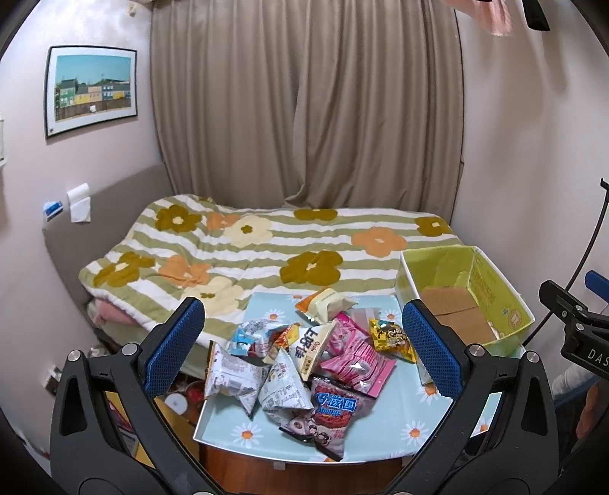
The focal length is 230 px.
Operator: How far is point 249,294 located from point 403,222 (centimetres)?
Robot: Just about 99.6 centimetres.
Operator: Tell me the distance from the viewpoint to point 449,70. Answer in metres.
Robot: Looks like 1.077 metres.
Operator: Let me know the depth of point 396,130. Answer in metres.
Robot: It's roughly 1.356 metres from the lens.
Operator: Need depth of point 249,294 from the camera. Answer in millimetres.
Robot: Somewhere near 861 millimetres.
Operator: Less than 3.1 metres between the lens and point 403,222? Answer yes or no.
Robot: Yes.
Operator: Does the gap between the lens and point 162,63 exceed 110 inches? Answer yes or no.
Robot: No.
